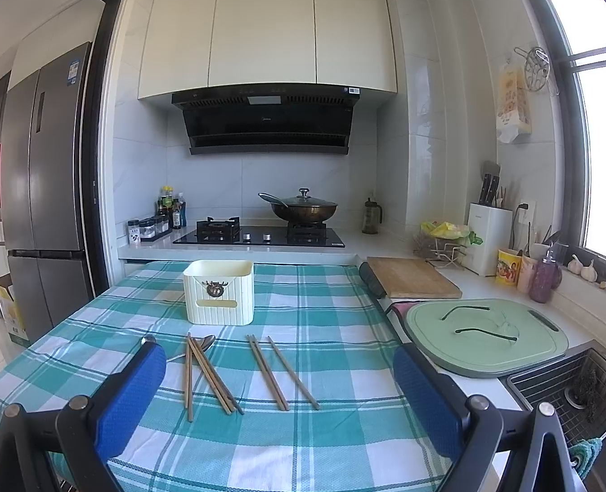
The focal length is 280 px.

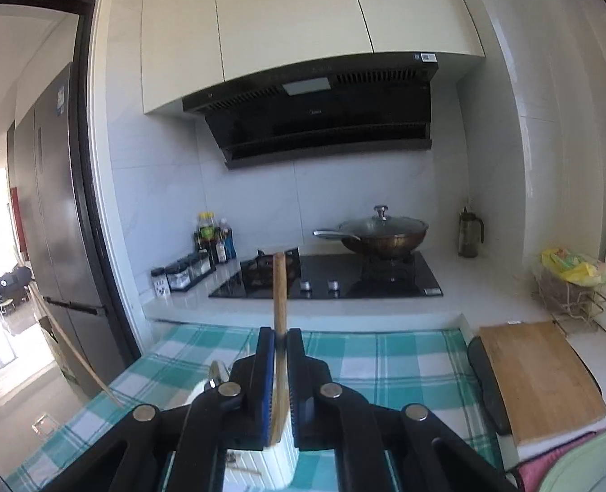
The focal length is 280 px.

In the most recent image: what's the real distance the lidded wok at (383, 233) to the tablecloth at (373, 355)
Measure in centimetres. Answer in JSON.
{"value_cm": 37.1}
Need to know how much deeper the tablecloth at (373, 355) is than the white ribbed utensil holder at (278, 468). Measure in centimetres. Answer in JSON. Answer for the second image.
{"value_cm": 32.3}
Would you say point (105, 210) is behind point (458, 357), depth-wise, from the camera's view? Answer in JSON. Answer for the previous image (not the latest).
{"value": true}
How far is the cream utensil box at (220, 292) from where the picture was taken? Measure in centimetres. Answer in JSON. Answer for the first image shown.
{"value_cm": 60.1}
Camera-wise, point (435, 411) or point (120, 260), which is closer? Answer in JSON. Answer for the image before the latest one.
{"value": "point (435, 411)"}
